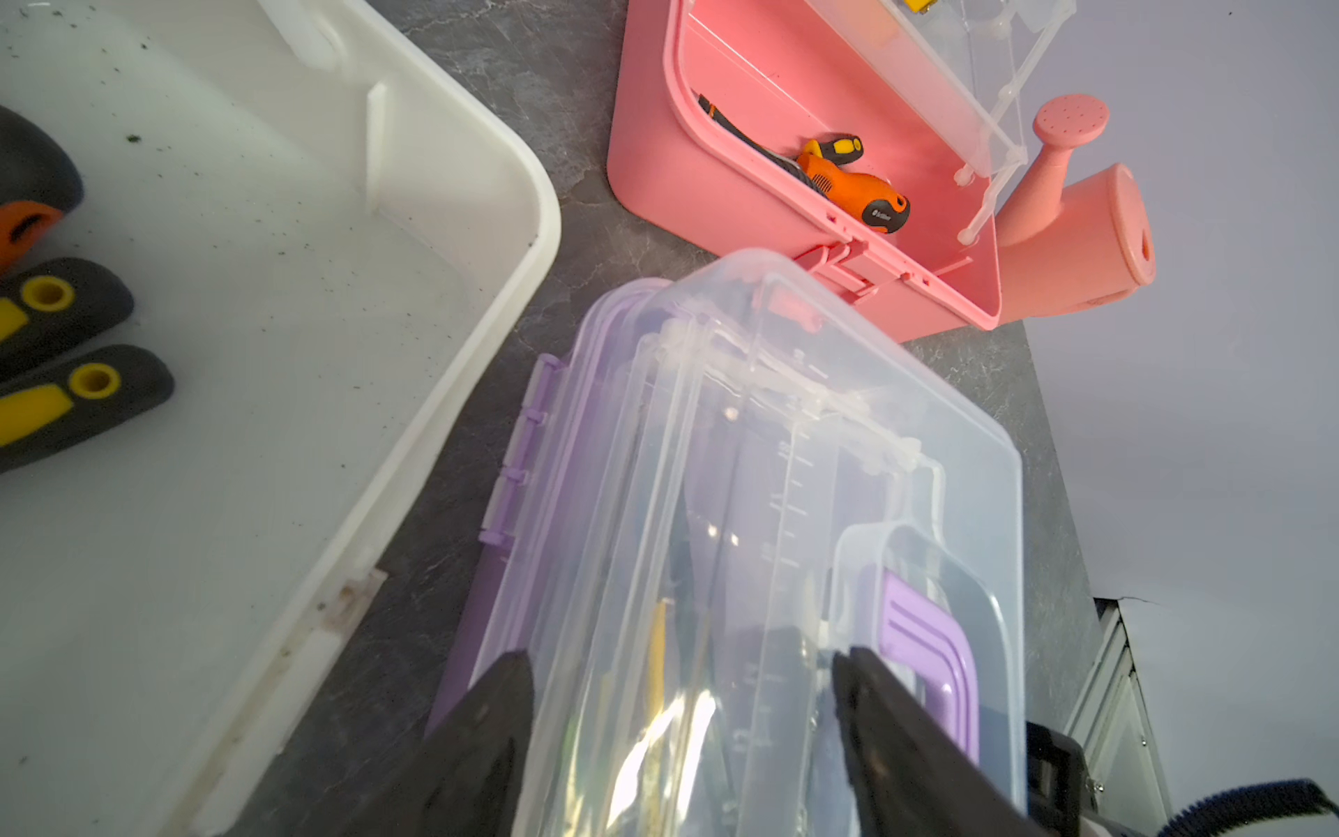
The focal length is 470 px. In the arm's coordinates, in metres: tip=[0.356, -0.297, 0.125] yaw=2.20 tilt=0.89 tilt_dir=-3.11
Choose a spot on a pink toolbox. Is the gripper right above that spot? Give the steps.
Pink toolbox: at (811, 68)
Where the gripper would land: (516, 608)
Gap right in the image ≈ 0.158 m
Gap up in the image ≈ 0.303 m
Image right, in the arm's axes = (cos(yaw), sin(yaw)) = (cos(2.20), sin(2.20)) = (-0.589, 0.808)
Image up, in the arm's axes = (-sin(yaw), cos(yaw)) = (-0.808, -0.589)
Move = gap right × image right + gap up × image up = 0.158 × (-0.589, 0.808) + 0.303 × (-0.808, -0.589) = (-0.338, -0.051) m
New position = tip + move = (0.356, -0.297) + (-0.338, -0.051) = (0.018, -0.348) m
Length of the move = √((-0.338)² + (-0.051)²) = 0.342 m
Lined up (within 0.02 m)? 0.342 ≥ 0.02, so no
